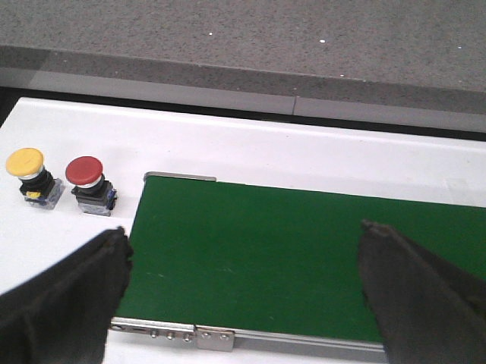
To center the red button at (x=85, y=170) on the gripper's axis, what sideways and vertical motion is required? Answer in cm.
left 17, down 7
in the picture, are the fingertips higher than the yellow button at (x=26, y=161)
no
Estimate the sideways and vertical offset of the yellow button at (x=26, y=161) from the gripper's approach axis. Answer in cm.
left 23, down 7
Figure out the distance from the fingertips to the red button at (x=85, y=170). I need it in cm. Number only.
34
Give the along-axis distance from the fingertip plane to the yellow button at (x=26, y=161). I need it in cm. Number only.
29
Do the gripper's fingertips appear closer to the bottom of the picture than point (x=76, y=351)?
no
